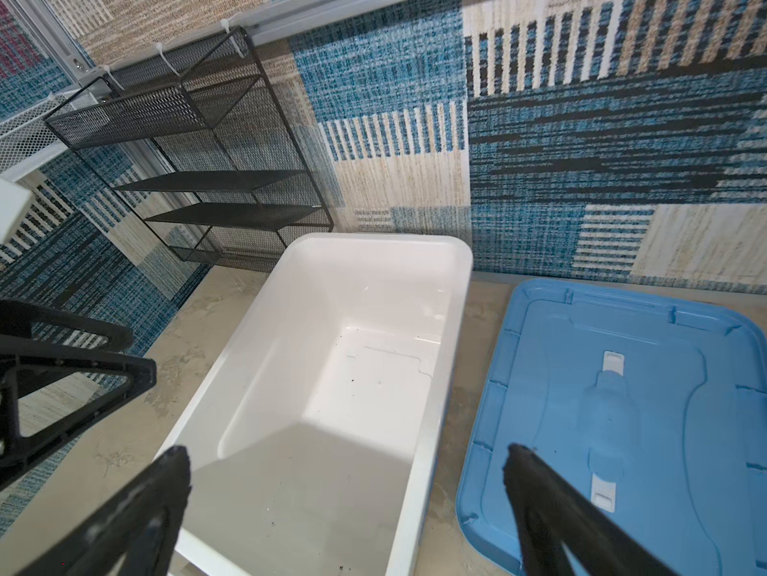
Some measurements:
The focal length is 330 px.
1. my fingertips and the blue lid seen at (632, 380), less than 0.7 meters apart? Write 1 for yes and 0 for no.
1
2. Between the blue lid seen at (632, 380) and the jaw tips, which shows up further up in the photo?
the blue lid seen at (632, 380)
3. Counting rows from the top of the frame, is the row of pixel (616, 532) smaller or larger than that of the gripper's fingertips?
larger
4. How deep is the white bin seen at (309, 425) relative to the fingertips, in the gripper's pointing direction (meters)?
0.259 meters
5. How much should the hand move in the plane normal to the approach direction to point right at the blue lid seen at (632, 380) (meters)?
right 0.323 meters, then down 0.167 meters
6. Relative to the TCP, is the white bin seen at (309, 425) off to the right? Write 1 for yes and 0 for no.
0
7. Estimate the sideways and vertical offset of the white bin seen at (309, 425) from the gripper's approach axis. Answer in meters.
left 0.049 meters, then down 0.279 meters
